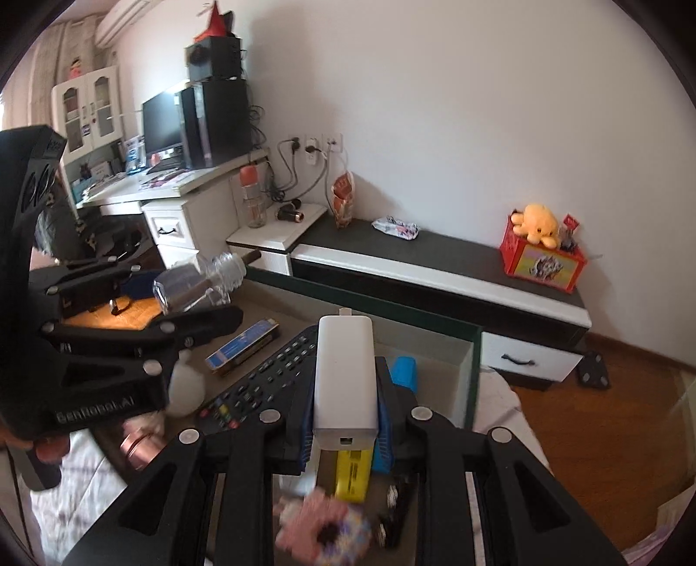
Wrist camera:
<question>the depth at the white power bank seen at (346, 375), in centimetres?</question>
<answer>9.7cm</answer>
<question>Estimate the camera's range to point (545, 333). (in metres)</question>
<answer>0.787m</answer>
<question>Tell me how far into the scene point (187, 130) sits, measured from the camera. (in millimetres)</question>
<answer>775mm</answer>
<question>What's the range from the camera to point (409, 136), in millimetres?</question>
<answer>883mm</answer>
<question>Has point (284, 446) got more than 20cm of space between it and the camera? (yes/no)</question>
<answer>No</answer>
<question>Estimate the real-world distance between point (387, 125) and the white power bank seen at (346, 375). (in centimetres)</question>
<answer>106.8cm</answer>
